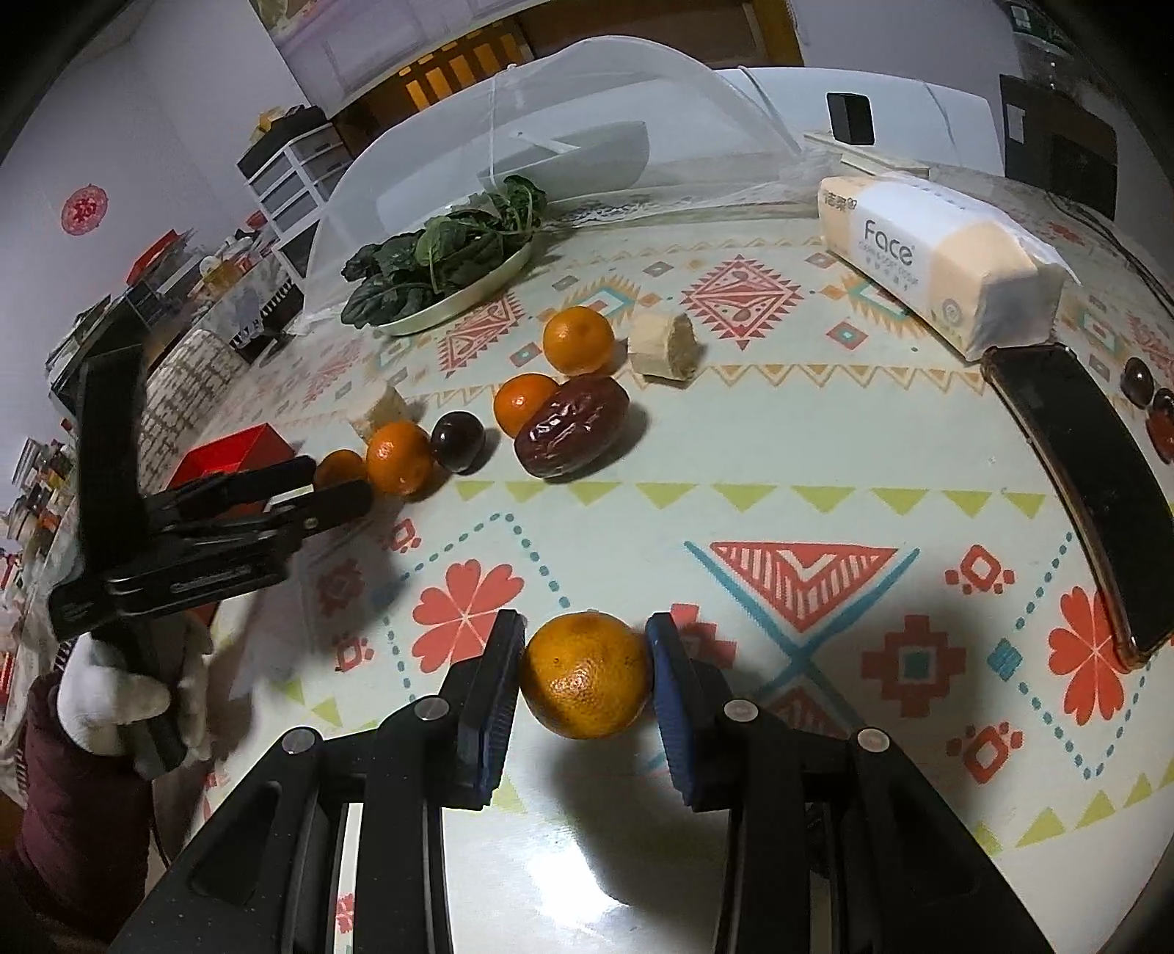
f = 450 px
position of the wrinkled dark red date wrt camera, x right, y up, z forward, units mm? [-1, 31, 172]
